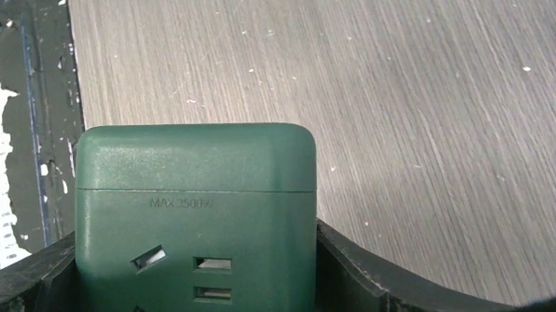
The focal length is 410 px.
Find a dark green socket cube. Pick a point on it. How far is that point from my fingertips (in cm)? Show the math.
Where the fingertips would meet: pixel (210, 225), depth ≈ 14.9 cm
Dark green socket cube: pixel (197, 193), depth ≈ 8.5 cm
Forward = object depth − fingertip depth = 8.5 − 14.9 = -6.4 cm
Right of the fingertips ≈ -0.1 cm
Down from the fingertips ≈ -1.4 cm
Straight-line distance = √(forward² + right² + down²) = √((-6.4)² + (-0.1)² + (-1.4)²) = 6.6 cm
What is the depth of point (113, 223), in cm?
8.9
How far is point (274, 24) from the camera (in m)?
0.327
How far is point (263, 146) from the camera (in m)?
0.084
